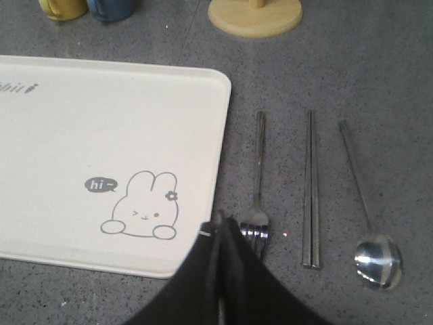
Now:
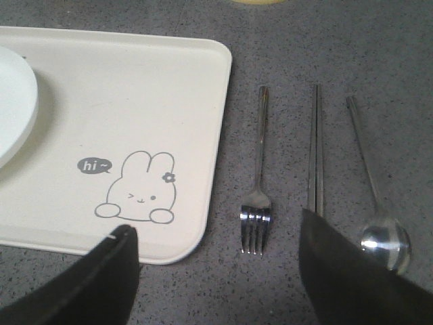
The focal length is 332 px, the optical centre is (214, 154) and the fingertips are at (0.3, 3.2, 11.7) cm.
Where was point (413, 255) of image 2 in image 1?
[405, 270]
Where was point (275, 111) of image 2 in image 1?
[272, 134]
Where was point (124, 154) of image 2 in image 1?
[129, 174]
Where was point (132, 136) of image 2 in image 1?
[137, 157]
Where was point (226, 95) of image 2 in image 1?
[225, 120]
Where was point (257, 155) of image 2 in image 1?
[255, 175]
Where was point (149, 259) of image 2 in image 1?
[152, 273]
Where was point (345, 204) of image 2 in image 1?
[339, 221]
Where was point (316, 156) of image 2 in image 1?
[311, 176]
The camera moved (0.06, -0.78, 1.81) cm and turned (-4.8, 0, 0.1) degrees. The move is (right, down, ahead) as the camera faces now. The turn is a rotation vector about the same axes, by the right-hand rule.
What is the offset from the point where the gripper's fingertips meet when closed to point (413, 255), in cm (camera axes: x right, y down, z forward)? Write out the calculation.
Match in image 1: (405, 270)
Lens distortion: small
Corrected for the turn = (405, 270) rotated by (4.8, 0, -0.1) degrees = (400, 239)
Shift in y = 239 - 255 = -16 px
Pixels from centre = 239 - 154 = 85 px
Depth = (focal length · move down - pixels from centre · move ahead) / shift = (332 · (-0.78) - 85 · 1.81) / (-16) = (-258.96 - 153.85) / (-16) = -412.81 / (-16) = 25.8 cm
Right of the camera ≈ 15.3 cm
Down from the camera ≈ 7.7 cm
Offset = (right, down, depth) - fingertips = (15.3, 7.7, 25.8) - (0.3, 3.2, 11.7) = (15.0, 4.5, 14.1) cm
Between the fingers? no
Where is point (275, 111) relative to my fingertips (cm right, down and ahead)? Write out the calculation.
Match in image 1: (272, 134)
Lens distortion: small
Corrected for the turn = (272, 134) rotated by (4.8, 0, -0.1) degrees = (272, 106)
Shift in y = 106 - 111 = -5 px, too small to triangulate
Depth by eye ≈ 34.5 cm
Right of the camera = (x - centre x) · depth / focal length = (275 - 214) · 34.5 / 332 = 6.3 cm
Down from the camera = (y - centre y) · depth / focal length = (111 - 154) · 34.5 / 332 = -4.5 cm
Offset = (right, down, depth) - fingertips = (6.3, -4.5, 34.5) - (0.3, 3.2, 11.7) = (6.0, -7.7, 22.8) cm
Between the fingers? no
